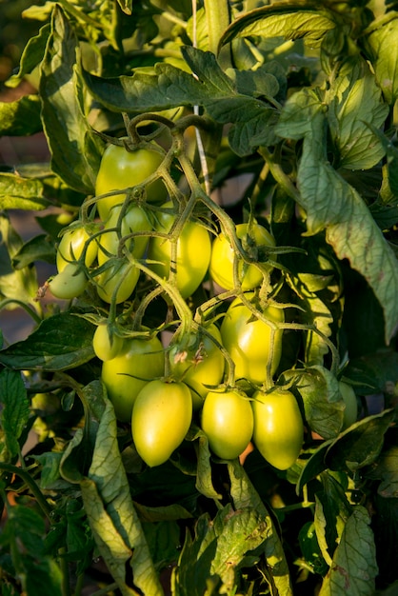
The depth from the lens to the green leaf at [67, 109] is 785 mm.
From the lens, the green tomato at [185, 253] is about 690 mm away.
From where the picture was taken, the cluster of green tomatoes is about 660 mm away.
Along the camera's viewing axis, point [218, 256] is 703 mm out.
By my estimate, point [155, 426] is 656 mm from the camera.
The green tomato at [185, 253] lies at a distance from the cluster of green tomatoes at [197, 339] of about 65 mm.
